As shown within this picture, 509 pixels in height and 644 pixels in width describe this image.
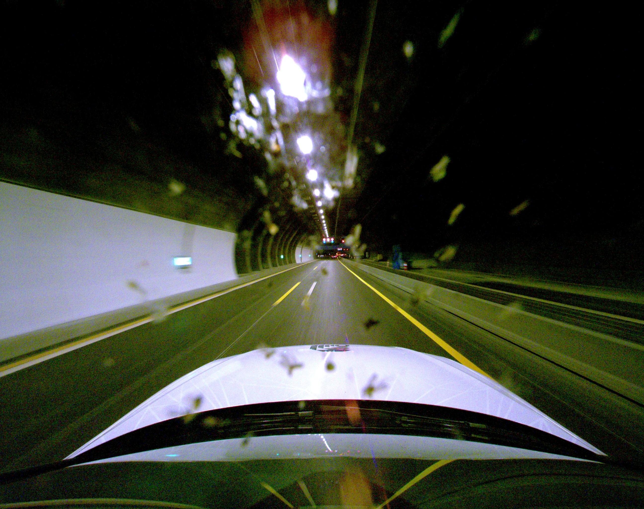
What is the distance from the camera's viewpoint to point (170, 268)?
31.9 feet

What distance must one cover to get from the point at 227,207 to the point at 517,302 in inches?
525

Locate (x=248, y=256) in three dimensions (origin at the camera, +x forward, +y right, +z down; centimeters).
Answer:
(1915, -617, 28)

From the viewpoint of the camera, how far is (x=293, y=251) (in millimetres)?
43698

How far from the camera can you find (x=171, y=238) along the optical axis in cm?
972

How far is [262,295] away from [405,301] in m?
5.11

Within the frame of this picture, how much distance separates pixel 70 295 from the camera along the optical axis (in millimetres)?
5893

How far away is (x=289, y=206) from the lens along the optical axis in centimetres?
2349

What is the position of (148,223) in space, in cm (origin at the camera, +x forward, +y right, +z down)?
(842, -620, -104)

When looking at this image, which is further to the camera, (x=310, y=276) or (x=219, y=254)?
(x=310, y=276)

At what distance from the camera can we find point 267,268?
25009 mm

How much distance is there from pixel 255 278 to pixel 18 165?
37.2 feet

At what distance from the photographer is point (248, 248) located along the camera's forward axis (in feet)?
62.5

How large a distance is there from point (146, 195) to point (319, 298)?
6.65 meters

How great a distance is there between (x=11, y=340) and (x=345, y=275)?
48.0 ft

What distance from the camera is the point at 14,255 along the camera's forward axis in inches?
195

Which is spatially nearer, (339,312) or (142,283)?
(339,312)

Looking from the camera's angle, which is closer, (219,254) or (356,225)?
(219,254)

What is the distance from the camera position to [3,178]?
461 cm

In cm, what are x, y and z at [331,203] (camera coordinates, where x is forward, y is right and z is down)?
(3047, 65, -620)

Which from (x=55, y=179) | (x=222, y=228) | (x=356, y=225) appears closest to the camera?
(x=55, y=179)

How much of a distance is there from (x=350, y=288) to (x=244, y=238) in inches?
444

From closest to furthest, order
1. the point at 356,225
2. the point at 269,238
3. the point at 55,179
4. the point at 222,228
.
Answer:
the point at 55,179, the point at 222,228, the point at 269,238, the point at 356,225
